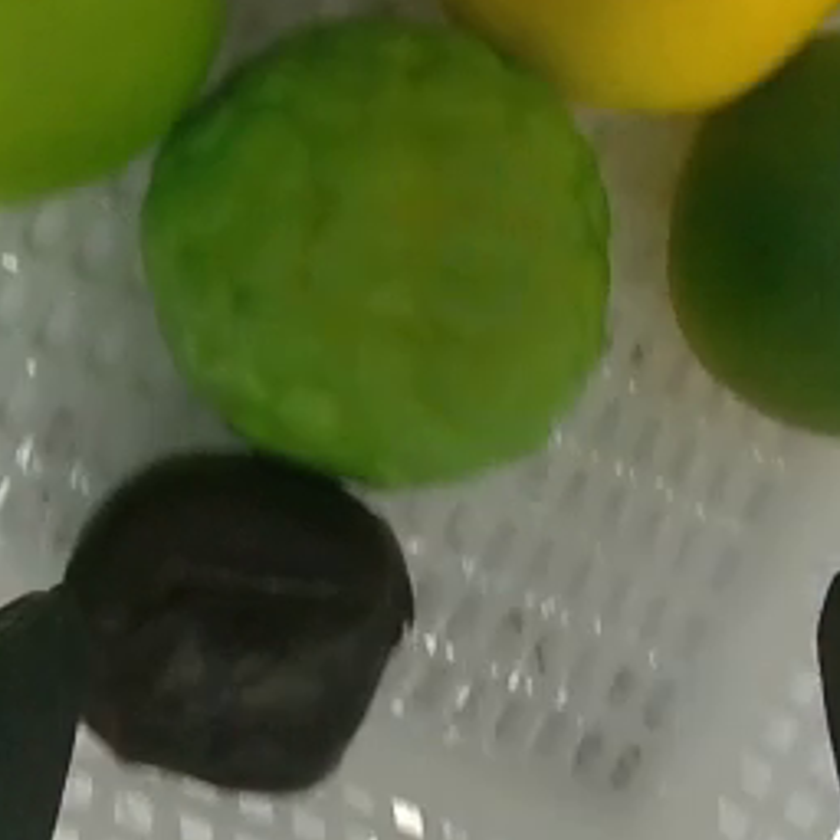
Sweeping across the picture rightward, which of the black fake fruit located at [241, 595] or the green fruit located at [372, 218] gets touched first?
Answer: The black fake fruit.
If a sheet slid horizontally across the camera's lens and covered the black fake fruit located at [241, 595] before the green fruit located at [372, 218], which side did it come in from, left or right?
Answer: Left.
